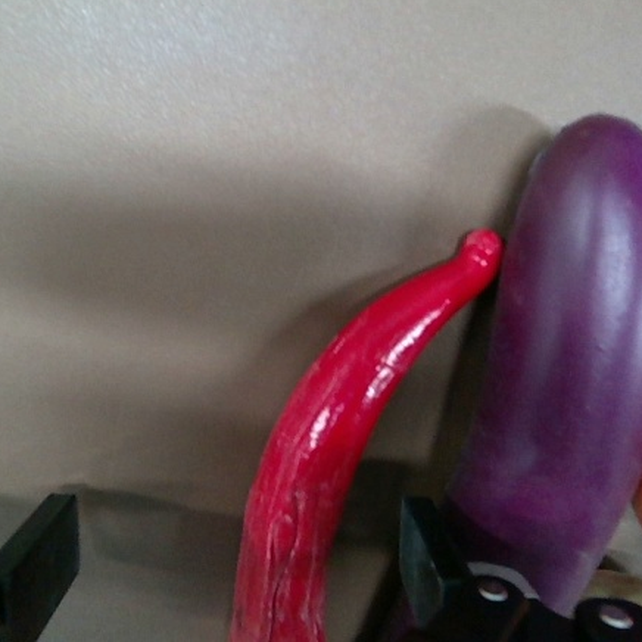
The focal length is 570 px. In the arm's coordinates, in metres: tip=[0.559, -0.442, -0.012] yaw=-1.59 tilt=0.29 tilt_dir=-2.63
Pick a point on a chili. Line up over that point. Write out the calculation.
Chili: pixel (346, 423)
Spot straight below the gripper: (241, 510)
Error right in the picture ≈ 0.024 m
Error up in the picture ≈ 0.040 m
Picture right, in the arm's axes = (cos(yaw), sin(yaw)) = (cos(-1.59), sin(-1.59)) = (-0.019, -1.000)
Picture up, in the arm's axes = (-sin(yaw), cos(yaw)) = (1.000, -0.019)
Move = error right × picture right + error up × picture up = 0.024 × (-0.019, -1.000) + 0.040 × (1.000, -0.019) = (0.040, -0.025) m
Goal = tip + move = (0.559, -0.442) + (0.040, -0.025) = (0.599, -0.467) m
Distance to move = √(0.040² + (-0.025)²) = 0.047 m
Lined up already (within 0.02 m)? 0.047 ≥ 0.02, so no
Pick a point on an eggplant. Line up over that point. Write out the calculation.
Eggplant: pixel (573, 361)
Spot straight below the gripper: (241, 510)
Error right in the picture ≈ 0.071 m
Error up in the picture ≈ 0.058 m
Picture right, in the arm's axes = (cos(yaw), sin(yaw)) = (cos(-1.59), sin(-1.59)) = (-0.019, -1.000)
Picture up, in the arm's axes = (-sin(yaw), cos(yaw)) = (1.000, -0.019)
Move = error right × picture right + error up × picture up = 0.071 × (-0.019, -1.000) + 0.058 × (1.000, -0.019) = (0.057, -0.072) m
Goal = tip + move = (0.559, -0.442) + (0.057, -0.072) = (0.616, -0.514) m
Distance to move = √(0.057² + (-0.072)²) = 0.092 m
Lined up already (within 0.02 m)? 0.092 ≥ 0.02, so no
